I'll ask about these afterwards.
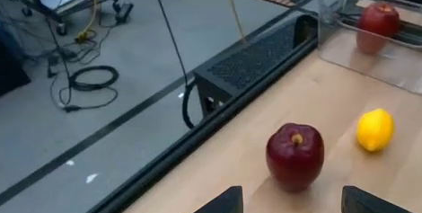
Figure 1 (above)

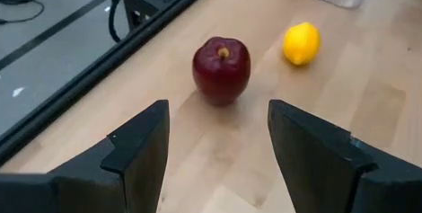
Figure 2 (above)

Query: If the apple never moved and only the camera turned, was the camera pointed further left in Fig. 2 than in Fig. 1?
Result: no
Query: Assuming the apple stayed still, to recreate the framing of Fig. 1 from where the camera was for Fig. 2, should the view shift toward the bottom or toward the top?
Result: toward the top
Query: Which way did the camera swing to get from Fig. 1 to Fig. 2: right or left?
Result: right
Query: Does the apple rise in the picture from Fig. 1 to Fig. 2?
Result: yes
